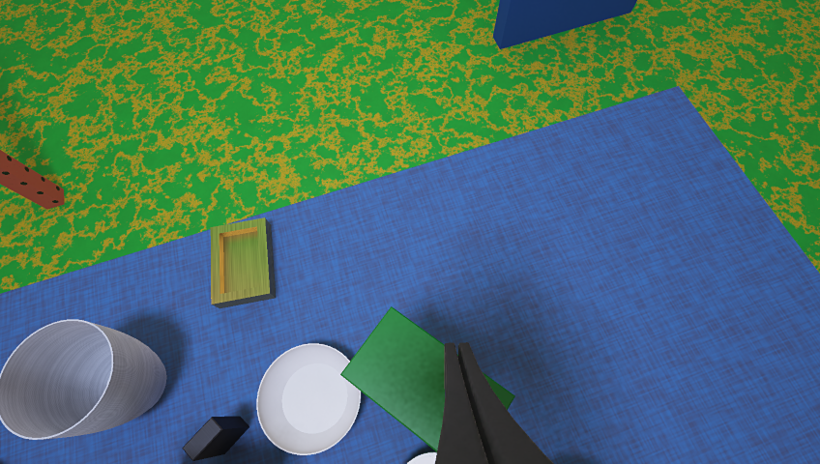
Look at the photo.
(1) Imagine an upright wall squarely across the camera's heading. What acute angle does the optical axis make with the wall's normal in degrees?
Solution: about 67°
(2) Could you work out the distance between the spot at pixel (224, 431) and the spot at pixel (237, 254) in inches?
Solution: about 7.0 inches
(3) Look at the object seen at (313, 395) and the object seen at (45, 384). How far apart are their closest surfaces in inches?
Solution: about 3.6 inches
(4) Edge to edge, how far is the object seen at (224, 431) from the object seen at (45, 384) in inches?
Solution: about 2.3 inches
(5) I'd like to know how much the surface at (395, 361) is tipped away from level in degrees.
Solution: about 0°
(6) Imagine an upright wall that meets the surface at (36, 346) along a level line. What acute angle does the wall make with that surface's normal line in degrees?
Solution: about 89°
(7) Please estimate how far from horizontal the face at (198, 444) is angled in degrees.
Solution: about 1°
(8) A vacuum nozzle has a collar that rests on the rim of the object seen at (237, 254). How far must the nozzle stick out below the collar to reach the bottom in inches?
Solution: about 0.4 inches
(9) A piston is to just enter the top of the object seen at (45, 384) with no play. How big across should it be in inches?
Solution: about 3.3 inches
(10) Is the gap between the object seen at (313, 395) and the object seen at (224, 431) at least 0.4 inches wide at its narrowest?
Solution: yes
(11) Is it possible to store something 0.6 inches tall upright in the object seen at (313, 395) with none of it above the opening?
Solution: yes
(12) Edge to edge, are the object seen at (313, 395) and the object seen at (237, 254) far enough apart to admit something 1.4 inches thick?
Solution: yes
